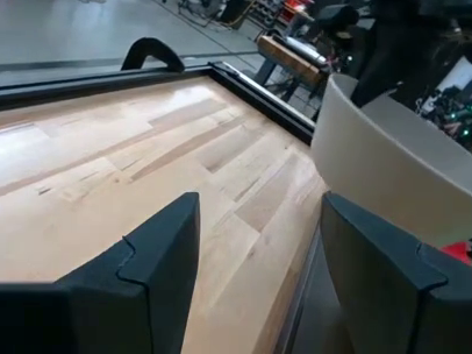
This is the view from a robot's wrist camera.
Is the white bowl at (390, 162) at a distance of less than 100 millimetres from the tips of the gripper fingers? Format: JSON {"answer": false}
